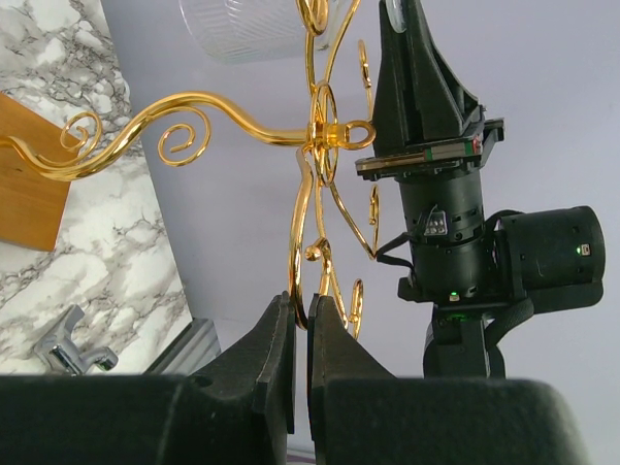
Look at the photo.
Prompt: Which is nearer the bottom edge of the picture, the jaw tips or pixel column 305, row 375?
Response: pixel column 305, row 375

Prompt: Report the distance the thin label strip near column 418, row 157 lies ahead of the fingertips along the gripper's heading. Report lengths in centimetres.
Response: approximately 12.1 centimetres

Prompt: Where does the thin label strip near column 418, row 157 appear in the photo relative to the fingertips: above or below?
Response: above

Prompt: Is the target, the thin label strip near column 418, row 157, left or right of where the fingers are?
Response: right

